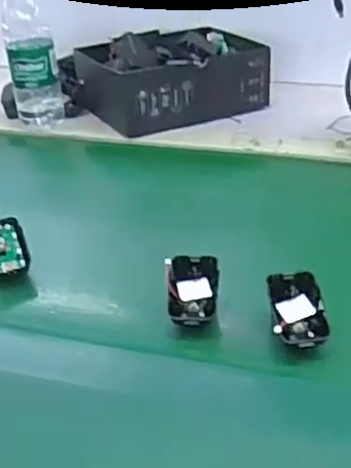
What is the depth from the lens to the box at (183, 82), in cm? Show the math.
Edge pixels: (77, 97), (270, 55)
Physical size across the view ≈ 29.8 cm
Size in pixels = √((270 − 77)² + (97 − 55)²) = 198 px
Focal length ≈ 650 px
Depth = focal length × physical size / size in pixels = 650 × 29.8 / 198 = 97.8 cm
